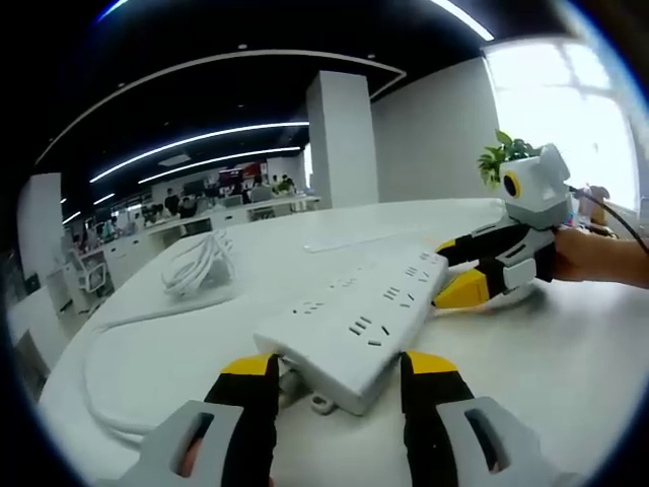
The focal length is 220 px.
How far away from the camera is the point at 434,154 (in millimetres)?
2419

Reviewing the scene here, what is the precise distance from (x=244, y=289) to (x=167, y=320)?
4.23 inches

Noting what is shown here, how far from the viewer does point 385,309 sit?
14.0 cm

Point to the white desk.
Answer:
(568,355)

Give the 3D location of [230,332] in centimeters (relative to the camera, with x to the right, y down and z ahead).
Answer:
(-9.3, 6.8, 16.8)

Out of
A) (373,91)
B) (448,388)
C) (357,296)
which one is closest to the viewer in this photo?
(448,388)

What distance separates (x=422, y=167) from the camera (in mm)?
2696

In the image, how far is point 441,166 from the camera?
7.812 feet

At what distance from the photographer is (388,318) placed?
13.2 centimetres

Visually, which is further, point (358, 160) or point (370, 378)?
point (358, 160)

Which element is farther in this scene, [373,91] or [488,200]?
[373,91]

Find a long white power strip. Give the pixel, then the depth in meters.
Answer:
[357,318], 0.130 meters

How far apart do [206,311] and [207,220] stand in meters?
2.520

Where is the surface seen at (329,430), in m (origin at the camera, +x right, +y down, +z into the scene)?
(-0.003, 0.088, 0.083)

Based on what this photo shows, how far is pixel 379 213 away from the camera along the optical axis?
2.373ft

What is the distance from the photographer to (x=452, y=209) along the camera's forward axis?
0.734 m

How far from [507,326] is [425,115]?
315.6cm

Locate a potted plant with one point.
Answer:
(499, 160)

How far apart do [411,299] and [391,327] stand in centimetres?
3.7

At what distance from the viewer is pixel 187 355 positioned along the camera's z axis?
133 mm
